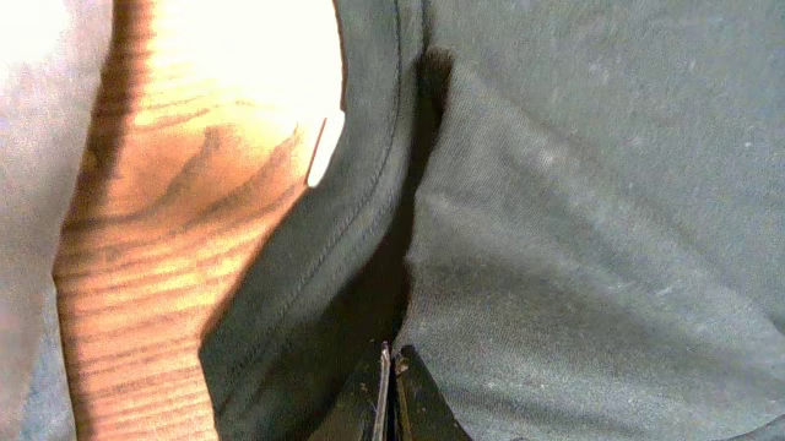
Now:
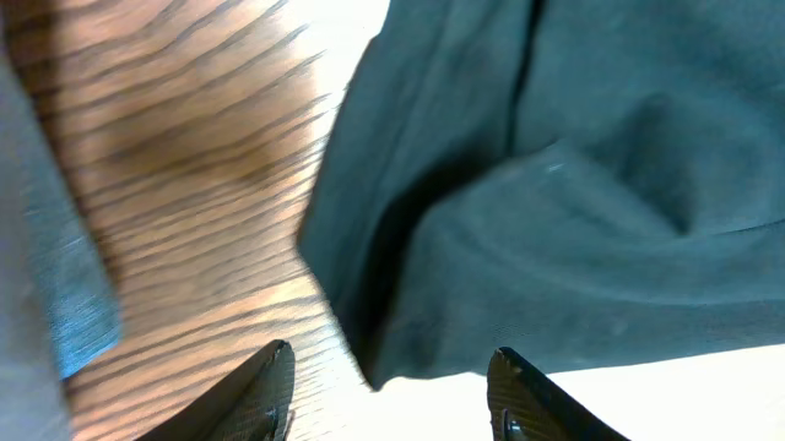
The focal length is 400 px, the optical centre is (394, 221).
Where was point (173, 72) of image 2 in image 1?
[184, 268]
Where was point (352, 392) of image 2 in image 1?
out of view
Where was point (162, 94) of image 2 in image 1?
[171, 285]
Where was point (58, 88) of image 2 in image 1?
[84, 273]
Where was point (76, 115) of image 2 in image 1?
[93, 295]
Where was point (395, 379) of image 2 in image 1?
out of view
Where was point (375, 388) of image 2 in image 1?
out of view
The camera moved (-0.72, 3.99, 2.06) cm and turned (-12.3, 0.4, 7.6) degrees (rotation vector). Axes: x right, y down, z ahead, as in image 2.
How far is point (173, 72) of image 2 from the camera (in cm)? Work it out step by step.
Match in image 1: (184, 268)
Lens distortion: small
Without the rotation = (184, 268) rotated by (12.3, -0.4, -7.6) degrees = (185, 210)
Disparity in y = 210 - 72 = 138 px
Pixels from centre = 210 - 221 = -11 px
Depth = (focal length * move down - pixels from centre * move ahead) / disparity = (400 * 3.99 - (-11) * 2.06) / 138 = (1596 - (-22.66)) / 138 = 1618.66 / 138 = 11.7 cm
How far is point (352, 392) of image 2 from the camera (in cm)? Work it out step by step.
Match in image 1: out of view, so can't triangulate
Depth by eye: about 16.5 cm
